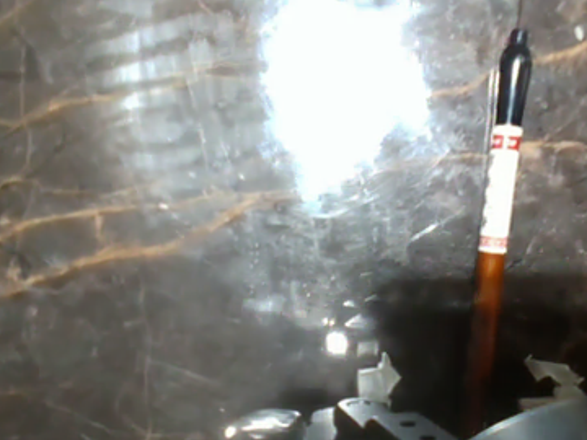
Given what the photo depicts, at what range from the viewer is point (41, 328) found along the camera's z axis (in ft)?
0.737

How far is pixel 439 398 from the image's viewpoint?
0.215m

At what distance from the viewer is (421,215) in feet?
0.701

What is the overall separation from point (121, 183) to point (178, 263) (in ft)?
0.095

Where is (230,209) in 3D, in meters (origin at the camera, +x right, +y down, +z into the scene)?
(-0.018, -0.003, 0.219)

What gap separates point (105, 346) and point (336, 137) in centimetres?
9.2

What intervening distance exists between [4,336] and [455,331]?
0.440 feet

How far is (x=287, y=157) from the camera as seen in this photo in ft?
0.711

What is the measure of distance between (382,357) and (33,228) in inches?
4.33

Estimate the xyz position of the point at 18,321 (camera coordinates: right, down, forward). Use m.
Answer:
(-0.082, 0.030, 0.225)

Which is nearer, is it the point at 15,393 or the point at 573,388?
the point at 573,388

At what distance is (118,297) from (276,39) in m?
0.089

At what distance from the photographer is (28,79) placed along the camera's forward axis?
0.223 m

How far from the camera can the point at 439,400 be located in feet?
0.705

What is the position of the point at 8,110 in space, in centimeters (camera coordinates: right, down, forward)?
(-8.4, -3.3, 22.4)

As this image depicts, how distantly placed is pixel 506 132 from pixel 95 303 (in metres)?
0.130

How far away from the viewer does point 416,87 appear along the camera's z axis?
21.3cm

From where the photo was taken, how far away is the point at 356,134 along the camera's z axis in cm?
21.5

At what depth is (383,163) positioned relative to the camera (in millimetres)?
214
